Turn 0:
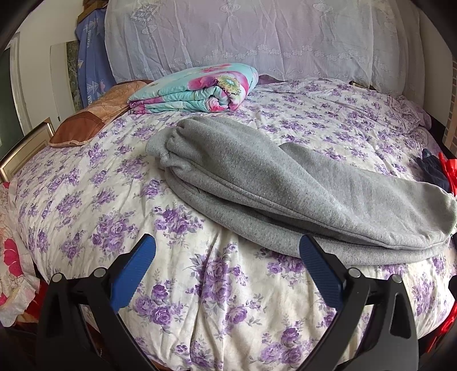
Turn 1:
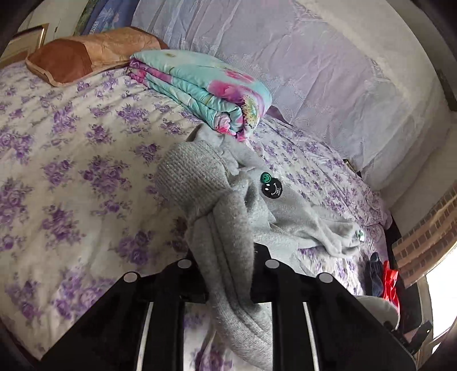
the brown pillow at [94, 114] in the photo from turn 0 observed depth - 48 cm
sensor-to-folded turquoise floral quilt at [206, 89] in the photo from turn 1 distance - 40 cm
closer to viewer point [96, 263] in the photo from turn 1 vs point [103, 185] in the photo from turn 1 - point [96, 263] in the photo from turn 1
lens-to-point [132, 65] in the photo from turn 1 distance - 39 cm
